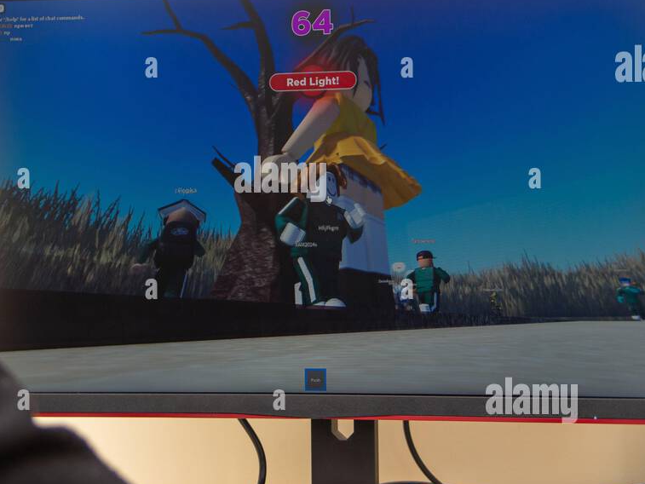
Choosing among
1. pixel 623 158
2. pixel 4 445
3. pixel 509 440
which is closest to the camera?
pixel 4 445

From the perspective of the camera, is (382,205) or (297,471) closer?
(382,205)

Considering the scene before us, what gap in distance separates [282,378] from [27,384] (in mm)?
285

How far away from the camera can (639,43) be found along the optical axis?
1029 mm

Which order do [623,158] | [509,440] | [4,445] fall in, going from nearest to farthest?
[4,445], [623,158], [509,440]

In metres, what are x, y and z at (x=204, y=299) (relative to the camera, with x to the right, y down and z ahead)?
(-0.13, 0.06, 1.12)

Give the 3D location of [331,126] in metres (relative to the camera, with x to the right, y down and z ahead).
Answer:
(0.01, -0.13, 1.10)

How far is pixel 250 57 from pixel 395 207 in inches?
9.0

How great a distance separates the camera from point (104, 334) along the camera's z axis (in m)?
1.13

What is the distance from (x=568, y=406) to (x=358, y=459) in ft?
0.79

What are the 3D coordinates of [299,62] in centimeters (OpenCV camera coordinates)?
(-3, -20, 110)

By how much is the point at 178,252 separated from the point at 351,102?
0.82 feet

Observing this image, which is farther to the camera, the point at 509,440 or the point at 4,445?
the point at 509,440

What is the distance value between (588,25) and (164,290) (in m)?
0.53

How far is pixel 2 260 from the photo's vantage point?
1140 millimetres

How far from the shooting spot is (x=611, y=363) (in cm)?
104

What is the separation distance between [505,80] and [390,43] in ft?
0.42

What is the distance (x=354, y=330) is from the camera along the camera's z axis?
109 cm

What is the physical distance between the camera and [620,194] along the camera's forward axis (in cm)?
104

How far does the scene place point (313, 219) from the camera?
1103 millimetres

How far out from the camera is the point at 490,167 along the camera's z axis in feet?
3.50

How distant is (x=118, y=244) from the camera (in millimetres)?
1126
